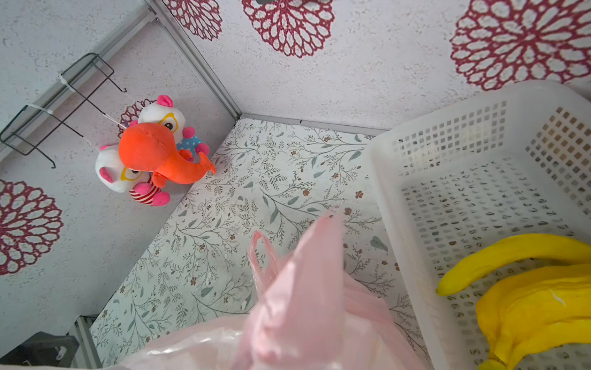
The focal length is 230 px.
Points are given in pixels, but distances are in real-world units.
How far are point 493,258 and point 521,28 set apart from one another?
278mm

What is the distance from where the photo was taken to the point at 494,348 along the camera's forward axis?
264 millimetres

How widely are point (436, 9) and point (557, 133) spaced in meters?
0.226

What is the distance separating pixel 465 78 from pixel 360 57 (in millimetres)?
175

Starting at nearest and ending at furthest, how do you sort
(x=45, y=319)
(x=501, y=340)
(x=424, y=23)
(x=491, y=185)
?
(x=501, y=340) < (x=424, y=23) < (x=491, y=185) < (x=45, y=319)

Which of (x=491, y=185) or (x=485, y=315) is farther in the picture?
(x=491, y=185)

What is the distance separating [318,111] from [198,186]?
418mm

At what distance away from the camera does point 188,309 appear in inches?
19.96

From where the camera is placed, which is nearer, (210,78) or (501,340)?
(501,340)

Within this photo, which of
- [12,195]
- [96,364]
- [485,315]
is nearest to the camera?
[485,315]

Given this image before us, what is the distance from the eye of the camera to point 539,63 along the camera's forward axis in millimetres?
325

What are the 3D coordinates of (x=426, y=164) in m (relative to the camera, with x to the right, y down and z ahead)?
(0.231, -0.035, 0.427)

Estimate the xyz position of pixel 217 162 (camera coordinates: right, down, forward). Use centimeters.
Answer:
(-25.1, -6.7, 73.4)

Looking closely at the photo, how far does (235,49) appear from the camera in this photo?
1.956 ft

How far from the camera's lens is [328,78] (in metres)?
0.526

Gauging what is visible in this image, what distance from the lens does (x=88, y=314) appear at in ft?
2.155

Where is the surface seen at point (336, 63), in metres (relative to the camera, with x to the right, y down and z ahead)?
(0.084, -0.237, 0.483)

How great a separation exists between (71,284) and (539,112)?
1039mm

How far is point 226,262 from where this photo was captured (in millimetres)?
530

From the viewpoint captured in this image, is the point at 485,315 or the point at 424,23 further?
the point at 424,23

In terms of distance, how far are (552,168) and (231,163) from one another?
66.3 cm

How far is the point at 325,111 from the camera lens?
623mm

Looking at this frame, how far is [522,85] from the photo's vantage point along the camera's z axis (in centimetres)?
34.3
